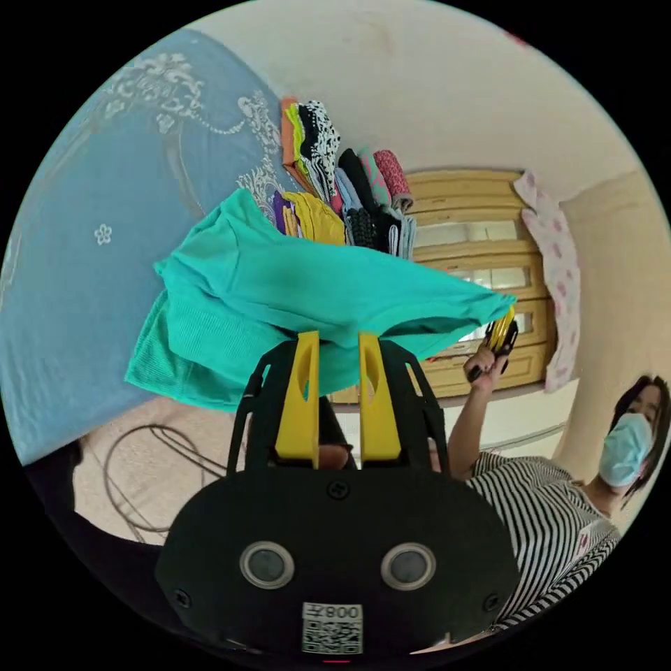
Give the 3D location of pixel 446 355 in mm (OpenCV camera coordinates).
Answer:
(1006, 121, 1645)

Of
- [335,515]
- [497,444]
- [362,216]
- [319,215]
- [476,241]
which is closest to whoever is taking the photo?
[335,515]

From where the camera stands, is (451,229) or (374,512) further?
(451,229)

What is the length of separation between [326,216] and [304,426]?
29.47 inches

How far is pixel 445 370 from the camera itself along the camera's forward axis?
1.682 meters

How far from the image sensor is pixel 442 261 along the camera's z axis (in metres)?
1.461

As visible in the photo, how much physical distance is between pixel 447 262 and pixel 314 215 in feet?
4.579

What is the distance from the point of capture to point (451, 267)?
1.450m

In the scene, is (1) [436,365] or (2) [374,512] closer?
(2) [374,512]

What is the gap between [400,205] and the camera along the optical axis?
102.6 centimetres

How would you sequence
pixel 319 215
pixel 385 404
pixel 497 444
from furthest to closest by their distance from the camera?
1. pixel 497 444
2. pixel 319 215
3. pixel 385 404

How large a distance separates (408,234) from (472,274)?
3.163 feet

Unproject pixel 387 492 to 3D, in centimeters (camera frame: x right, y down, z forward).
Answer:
(1.4, 4.3, 4.6)

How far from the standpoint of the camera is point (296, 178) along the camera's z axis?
0.609 m

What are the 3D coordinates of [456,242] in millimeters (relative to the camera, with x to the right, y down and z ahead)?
(1027, -857, 1384)

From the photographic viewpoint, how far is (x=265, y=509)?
0.041m

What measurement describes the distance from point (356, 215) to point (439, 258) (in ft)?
3.068

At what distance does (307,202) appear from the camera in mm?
512

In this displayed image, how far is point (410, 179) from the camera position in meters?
1.326

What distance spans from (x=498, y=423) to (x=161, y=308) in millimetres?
2668

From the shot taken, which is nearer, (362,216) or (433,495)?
(433,495)

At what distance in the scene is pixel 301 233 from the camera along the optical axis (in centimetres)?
54.5

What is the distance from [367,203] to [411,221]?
316mm
